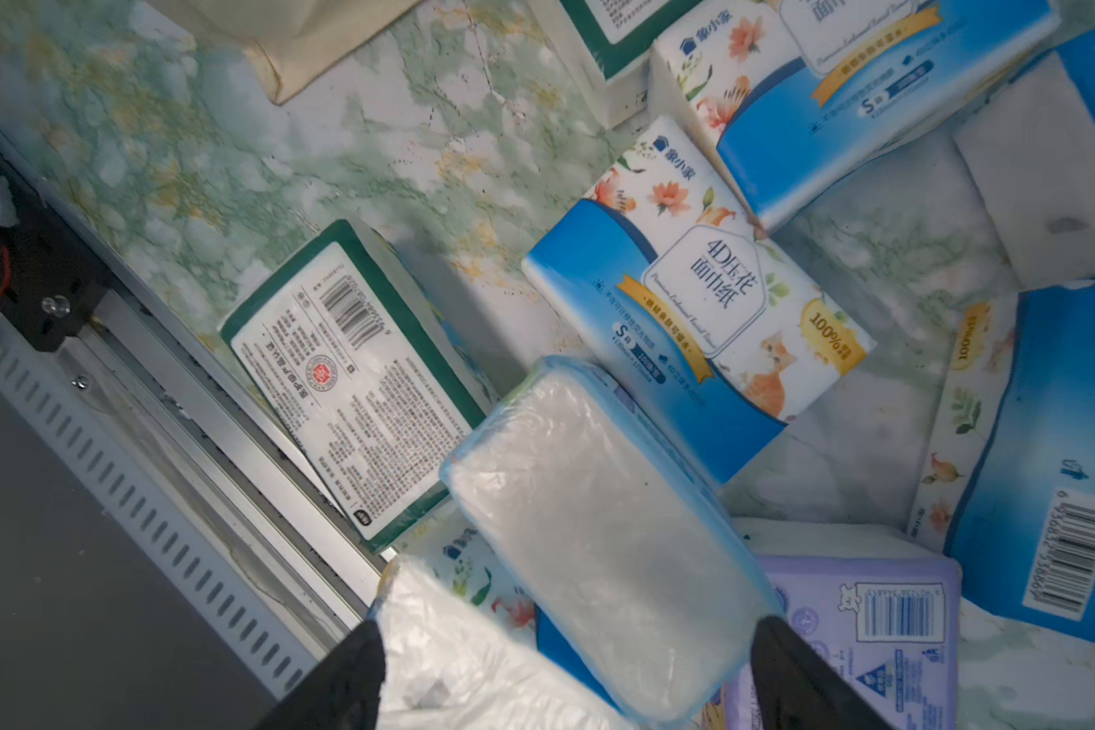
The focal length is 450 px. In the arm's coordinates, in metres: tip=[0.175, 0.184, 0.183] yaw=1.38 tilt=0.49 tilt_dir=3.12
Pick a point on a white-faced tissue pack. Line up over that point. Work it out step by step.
White-faced tissue pack: at (598, 538)
Where the gripper would land: (569, 573)
Error right in the image ≈ 0.009 m
Error up in the image ≈ 0.011 m
Image right, in the arm's axes = (cos(yaw), sin(yaw)) = (cos(1.38), sin(1.38)) = (0.190, 0.982)
Image up, in the arm's axes = (-sin(yaw), cos(yaw)) = (-0.982, 0.190)
Move = error right × image right + error up × image up = 0.009 × (0.190, 0.982) + 0.011 × (-0.982, 0.190) = (-0.009, 0.011) m
Target = tip + move = (0.175, 0.184) + (-0.009, 0.011) = (0.166, 0.195) m
Length of the move = √((-0.009)² + 0.011²) = 0.014 m
Lined up before the move (within 0.02 m)? 0.014 < 0.02, so yes
